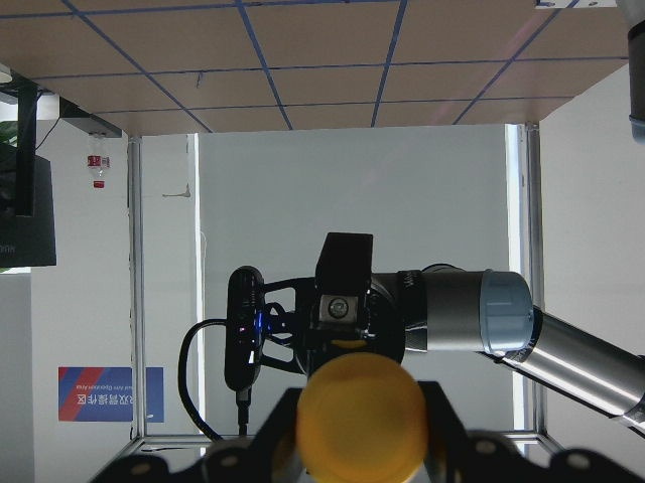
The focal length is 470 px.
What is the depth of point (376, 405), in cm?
13.9
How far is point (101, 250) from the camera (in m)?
2.560
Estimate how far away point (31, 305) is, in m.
2.596
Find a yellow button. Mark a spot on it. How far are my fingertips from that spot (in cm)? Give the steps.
Where the fingertips would meet: at (359, 410), depth ≈ 16.0 cm
Yellow button: at (361, 423), depth ≈ 13.8 cm
Ahead = object depth − fingertip depth = 13.8 − 16.0 = -2.2 cm
Right of the fingertips ≈ -0.1 cm
Down from the fingertips ≈ -0.4 cm
Total distance = √(ahead² + right² + down²) = √((-2.2)² + (-0.1)² + (-0.4)²) = 2.2 cm
